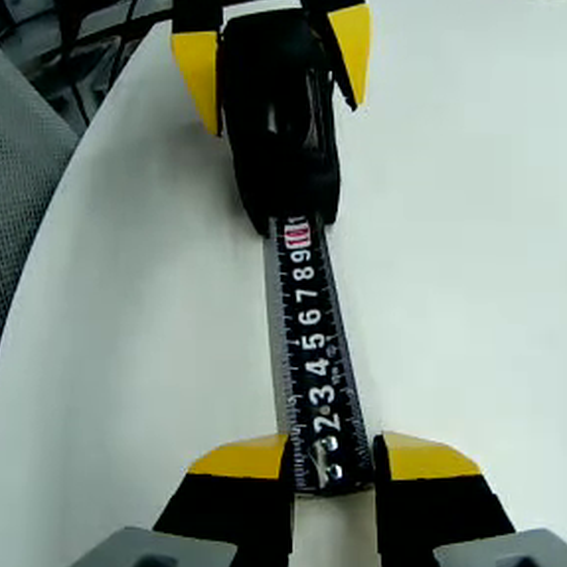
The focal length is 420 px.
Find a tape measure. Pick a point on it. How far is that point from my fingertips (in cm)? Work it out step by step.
Where the fingertips would meet: at (333, 429), depth ≈ 12.5 cm
Tape measure: at (317, 376), depth ≈ 12.8 cm
Forward = object depth - fingertip depth = 12.8 - 12.5 = 0.3 cm
Right of the fingertips ≈ -0.5 cm
Down from the fingertips ≈ -1.8 cm
Total distance = √(forward² + right² + down²) = √(0.3² + (-0.5)² + (-1.8)²) = 1.9 cm
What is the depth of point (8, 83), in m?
0.221
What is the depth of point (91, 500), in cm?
11.2
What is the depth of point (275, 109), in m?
0.155
